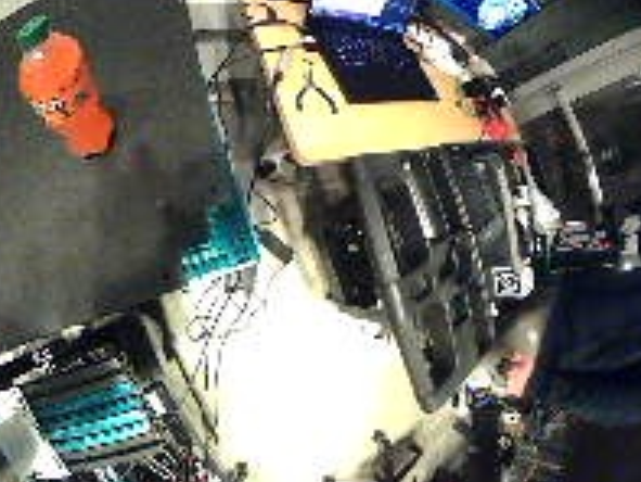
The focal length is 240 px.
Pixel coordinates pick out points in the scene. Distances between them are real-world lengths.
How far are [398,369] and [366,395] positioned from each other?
0.293m

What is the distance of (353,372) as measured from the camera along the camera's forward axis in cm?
136.7

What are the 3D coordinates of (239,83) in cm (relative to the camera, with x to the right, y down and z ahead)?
(-42.1, -83.6, 111.7)

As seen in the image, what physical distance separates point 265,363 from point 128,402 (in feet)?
3.080

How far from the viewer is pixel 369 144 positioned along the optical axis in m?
0.478

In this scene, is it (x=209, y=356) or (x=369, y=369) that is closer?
(x=209, y=356)

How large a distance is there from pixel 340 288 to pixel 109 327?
0.892 m

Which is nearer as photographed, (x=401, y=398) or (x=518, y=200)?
(x=518, y=200)

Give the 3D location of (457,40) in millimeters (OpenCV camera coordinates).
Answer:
(726, -1040, 946)

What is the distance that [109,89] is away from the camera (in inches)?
10.52

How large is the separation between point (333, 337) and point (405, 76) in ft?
4.132

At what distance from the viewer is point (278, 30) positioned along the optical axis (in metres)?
0.432

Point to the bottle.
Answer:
(66,89)

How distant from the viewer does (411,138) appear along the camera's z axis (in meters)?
0.547

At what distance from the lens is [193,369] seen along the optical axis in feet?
3.115

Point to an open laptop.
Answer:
(366, 8)

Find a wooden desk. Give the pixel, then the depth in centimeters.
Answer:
[392,112], 53.6 centimeters

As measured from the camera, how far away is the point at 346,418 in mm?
1313

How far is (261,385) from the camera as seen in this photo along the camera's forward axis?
1124mm

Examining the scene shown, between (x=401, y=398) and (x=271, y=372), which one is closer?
(x=271, y=372)
